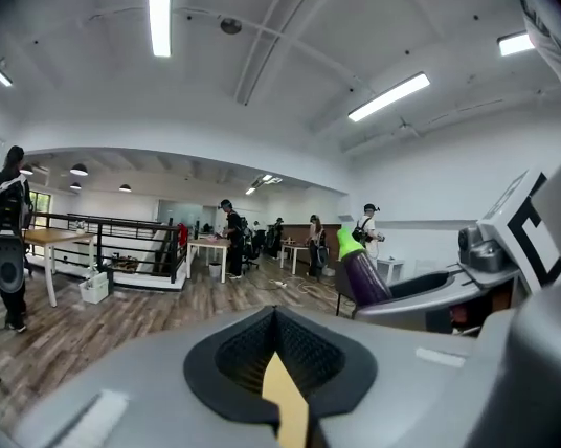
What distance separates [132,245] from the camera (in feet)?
8.38

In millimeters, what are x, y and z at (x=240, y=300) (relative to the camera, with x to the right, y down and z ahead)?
(-620, 1192, 2245)

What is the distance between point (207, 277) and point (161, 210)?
3854 millimetres

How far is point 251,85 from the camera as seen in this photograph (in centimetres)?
224.0

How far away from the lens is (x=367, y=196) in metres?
3.52

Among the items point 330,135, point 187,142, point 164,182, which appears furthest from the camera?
point 164,182

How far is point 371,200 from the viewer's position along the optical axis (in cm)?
343.9

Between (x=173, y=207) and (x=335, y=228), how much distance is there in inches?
224.86

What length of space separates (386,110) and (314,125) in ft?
5.20

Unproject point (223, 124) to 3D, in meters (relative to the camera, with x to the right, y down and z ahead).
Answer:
(-1.042, -1.866, 2.569)

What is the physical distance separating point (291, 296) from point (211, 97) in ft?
13.25

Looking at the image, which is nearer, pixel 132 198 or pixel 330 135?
pixel 330 135

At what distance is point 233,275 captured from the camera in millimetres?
3407

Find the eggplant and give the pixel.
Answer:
(363, 275)

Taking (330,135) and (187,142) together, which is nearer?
(187,142)

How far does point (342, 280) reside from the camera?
1.78 metres

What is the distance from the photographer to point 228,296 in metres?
2.32

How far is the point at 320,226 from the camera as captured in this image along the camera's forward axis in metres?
4.29
